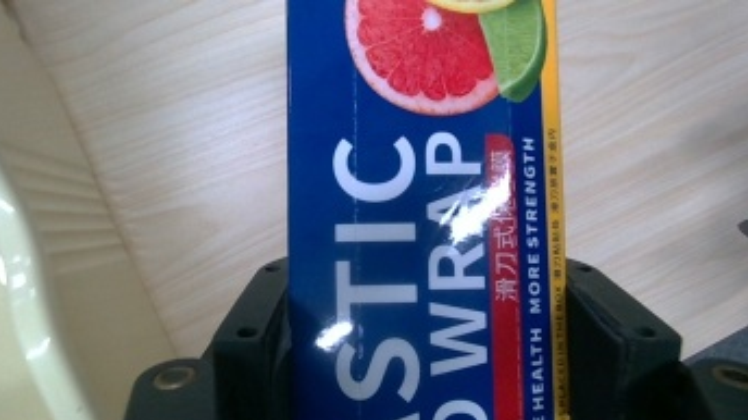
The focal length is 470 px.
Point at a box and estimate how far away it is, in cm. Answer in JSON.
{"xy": [420, 270], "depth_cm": 8.6}
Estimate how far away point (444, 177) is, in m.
0.087
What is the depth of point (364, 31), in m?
0.088
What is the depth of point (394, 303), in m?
0.085
